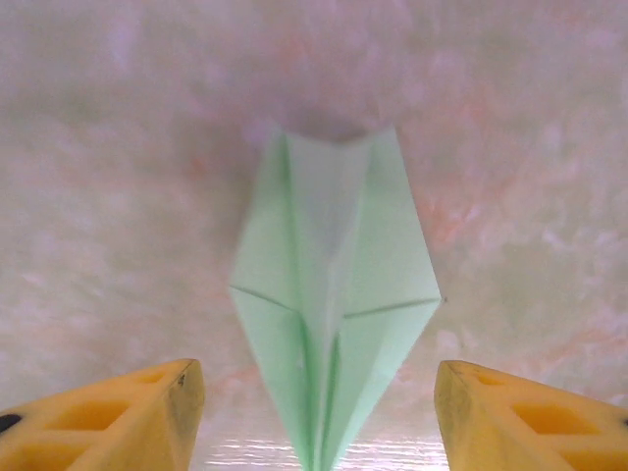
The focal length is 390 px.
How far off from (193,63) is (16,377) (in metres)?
0.21

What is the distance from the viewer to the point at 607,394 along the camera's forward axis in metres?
0.23

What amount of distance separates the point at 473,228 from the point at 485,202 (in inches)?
0.67

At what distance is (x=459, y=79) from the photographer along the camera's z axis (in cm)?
23.3

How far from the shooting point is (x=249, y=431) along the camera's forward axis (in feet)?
0.71

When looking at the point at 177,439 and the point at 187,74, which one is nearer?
the point at 177,439

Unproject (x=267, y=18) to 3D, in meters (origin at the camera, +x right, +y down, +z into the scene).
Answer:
(-0.028, -0.131, 0.231)

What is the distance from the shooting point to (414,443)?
22.0cm

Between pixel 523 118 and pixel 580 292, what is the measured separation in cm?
11.0

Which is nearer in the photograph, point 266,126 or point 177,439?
point 177,439

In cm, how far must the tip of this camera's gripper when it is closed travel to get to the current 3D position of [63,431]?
5.4

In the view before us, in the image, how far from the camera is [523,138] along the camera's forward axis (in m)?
0.23

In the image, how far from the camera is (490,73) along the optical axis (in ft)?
0.77

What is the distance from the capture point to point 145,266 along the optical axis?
0.22 metres

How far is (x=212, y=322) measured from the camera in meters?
0.22

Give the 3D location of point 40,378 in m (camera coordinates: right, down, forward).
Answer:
(-0.154, 0.081, 0.216)

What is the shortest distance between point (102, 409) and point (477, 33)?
10.46 inches

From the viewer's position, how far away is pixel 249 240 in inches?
8.80

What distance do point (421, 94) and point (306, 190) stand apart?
0.298 feet

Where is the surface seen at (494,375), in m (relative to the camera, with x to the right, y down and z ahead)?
(0.038, 0.030, 0.081)

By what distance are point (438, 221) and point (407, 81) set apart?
0.282 feet

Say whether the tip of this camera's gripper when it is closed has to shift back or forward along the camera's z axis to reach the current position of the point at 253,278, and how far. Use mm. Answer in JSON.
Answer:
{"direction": "forward", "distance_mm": 127}

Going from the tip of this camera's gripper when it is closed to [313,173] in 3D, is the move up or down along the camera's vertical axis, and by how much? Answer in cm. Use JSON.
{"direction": "up", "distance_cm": 6.6}

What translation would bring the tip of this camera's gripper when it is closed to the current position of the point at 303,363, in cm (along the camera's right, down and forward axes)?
(-0.7, 4.4, 12.6)
